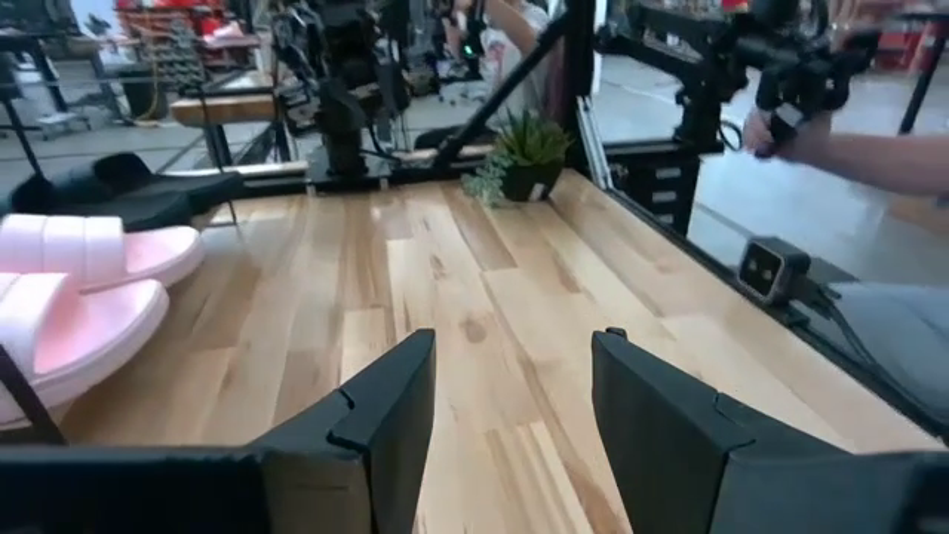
The estimated width of the plant @ (x=536, y=141) is nine centimetres.
Of the broad strap @ (x=57, y=244) and the plant @ (x=536, y=141), the camera is closer to the broad strap.
The z-distance from the camera to the black slide @ (x=120, y=171) is fifty-five centimetres.
